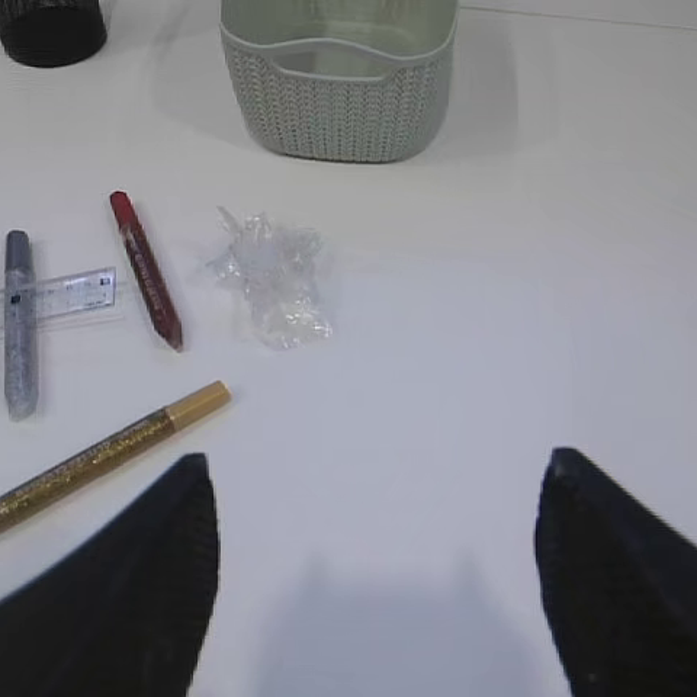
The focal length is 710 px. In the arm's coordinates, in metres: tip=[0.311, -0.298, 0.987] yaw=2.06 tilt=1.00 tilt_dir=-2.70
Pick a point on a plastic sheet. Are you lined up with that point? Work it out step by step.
Plastic sheet: at (270, 270)
Going straight down, the gripper lands at: (330, 661)
Offset right in the image ~ -0.042 m
Offset up in the image ~ 0.222 m
Image right, in the arm's axes = (cos(yaw), sin(yaw)) = (cos(2.06), sin(2.06)) = (-0.470, 0.883)
Image up, in the arm's axes = (-sin(yaw), cos(yaw)) = (-0.883, -0.470)
Move = offset right * image right + offset up * image up = -0.042 * (-0.470, 0.883) + 0.222 * (-0.883, -0.470) = (-0.176, -0.141) m
New position = tip + move = (0.311, -0.298) + (-0.176, -0.141) = (0.135, -0.439) m
Distance to move = sqrt((-0.176)**2 + (-0.141)**2) = 0.226 m
Lined up (within 0.02 m)? 0.226 >= 0.02, so no
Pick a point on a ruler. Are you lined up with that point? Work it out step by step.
Ruler: at (74, 296)
Going straight down, the gripper lands at: (330, 661)
Offset right in the image ~ -0.146 m
Offset up in the image ~ 0.184 m
Image right, in the arm's axes = (cos(yaw), sin(yaw)) = (cos(2.06), sin(2.06)) = (-0.470, 0.883)
Image up, in the arm's axes = (-sin(yaw), cos(yaw)) = (-0.883, -0.470)
Move = offset right * image right + offset up * image up = -0.146 * (-0.470, 0.883) + 0.184 * (-0.883, -0.470) = (-0.094, -0.215) m
New position = tip + move = (0.311, -0.298) + (-0.094, -0.215) = (0.217, -0.513) m
Distance to move = sqrt((-0.094)**2 + (-0.215)**2) = 0.235 m
Lined up (within 0.02 m)? 0.235 >= 0.02, so no
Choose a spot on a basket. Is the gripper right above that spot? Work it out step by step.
Basket: at (340, 79)
Going straight down, the gripper lands at: (330, 661)
Offset right in the image ~ -0.003 m
Offset up in the image ~ 0.318 m
Image right, in the arm's axes = (cos(yaw), sin(yaw)) = (cos(2.06), sin(2.06)) = (-0.470, 0.883)
Image up, in the arm's axes = (-sin(yaw), cos(yaw)) = (-0.883, -0.470)
Move = offset right * image right + offset up * image up = -0.003 * (-0.470, 0.883) + 0.318 * (-0.883, -0.470) = (-0.279, -0.152) m
New position = tip + move = (0.311, -0.298) + (-0.279, -0.152) = (0.032, -0.450) m
Distance to move = sqrt((-0.279)**2 + (-0.152)**2) = 0.318 m
Lined up (within 0.02 m)? 0.318 >= 0.02, so no
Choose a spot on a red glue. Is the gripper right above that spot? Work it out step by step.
Red glue: at (145, 270)
Going straight down, the gripper lands at: (330, 661)
Offset right in the image ~ -0.113 m
Offset up in the image ~ 0.210 m
Image right, in the arm's axes = (cos(yaw), sin(yaw)) = (cos(2.06), sin(2.06)) = (-0.470, 0.883)
Image up, in the arm's axes = (-sin(yaw), cos(yaw)) = (-0.883, -0.470)
Move = offset right * image right + offset up * image up = -0.113 * (-0.470, 0.883) + 0.210 * (-0.883, -0.470) = (-0.132, -0.198) m
New position = tip + move = (0.311, -0.298) + (-0.132, -0.198) = (0.179, -0.496) m
Distance to move = sqrt((-0.132)**2 + (-0.198)**2) = 0.238 m
Lined up (within 0.02 m)? 0.238 >= 0.02, so no
